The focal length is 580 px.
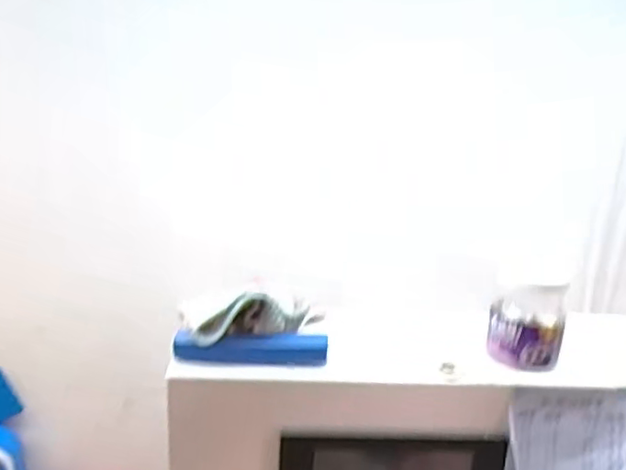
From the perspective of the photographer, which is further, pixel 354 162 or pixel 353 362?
pixel 354 162

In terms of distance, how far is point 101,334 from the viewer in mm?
701

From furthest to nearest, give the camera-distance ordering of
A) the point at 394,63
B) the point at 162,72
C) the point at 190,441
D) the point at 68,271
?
the point at 394,63
the point at 162,72
the point at 68,271
the point at 190,441

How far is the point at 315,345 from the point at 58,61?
18.94 inches

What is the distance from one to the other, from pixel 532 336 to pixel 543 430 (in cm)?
5.9

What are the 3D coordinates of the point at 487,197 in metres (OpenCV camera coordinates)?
(0.232, -0.049, 0.773)

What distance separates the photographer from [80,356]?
26.89 inches

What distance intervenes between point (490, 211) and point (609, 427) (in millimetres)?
452

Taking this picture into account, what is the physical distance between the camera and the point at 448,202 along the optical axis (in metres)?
0.793

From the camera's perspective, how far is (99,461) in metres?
0.712

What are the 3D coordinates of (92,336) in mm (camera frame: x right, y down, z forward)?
(-263, 121, 693)

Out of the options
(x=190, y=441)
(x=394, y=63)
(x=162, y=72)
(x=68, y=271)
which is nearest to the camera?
(x=190, y=441)

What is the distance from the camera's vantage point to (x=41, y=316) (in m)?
0.644

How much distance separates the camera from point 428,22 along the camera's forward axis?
81.1cm

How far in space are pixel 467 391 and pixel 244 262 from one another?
0.460 meters

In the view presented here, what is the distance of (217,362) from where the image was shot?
0.345 metres

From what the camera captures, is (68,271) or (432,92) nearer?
(68,271)

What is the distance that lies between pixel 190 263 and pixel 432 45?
45.1 centimetres

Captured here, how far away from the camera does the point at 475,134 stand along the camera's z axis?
2.541 feet

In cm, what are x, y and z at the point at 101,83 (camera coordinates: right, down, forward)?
(-24.9, -17.8, 68.5)

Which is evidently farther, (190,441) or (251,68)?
(251,68)

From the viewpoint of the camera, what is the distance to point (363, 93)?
0.818m

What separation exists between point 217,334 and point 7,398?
1.385 ft
